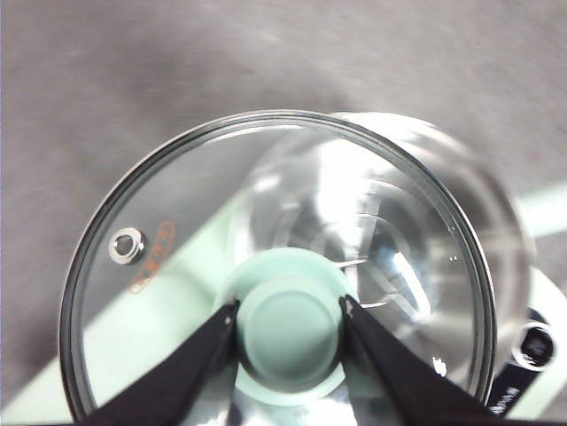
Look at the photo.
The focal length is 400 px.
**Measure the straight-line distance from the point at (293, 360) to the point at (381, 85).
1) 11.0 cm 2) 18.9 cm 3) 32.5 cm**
3

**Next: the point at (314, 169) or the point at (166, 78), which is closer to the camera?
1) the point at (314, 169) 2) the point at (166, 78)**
1

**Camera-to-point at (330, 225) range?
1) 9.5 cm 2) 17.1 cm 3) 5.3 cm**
2

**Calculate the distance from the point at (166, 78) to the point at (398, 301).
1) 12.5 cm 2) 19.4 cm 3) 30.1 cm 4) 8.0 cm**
3

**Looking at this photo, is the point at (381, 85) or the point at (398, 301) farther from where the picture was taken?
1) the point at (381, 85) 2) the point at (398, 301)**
1

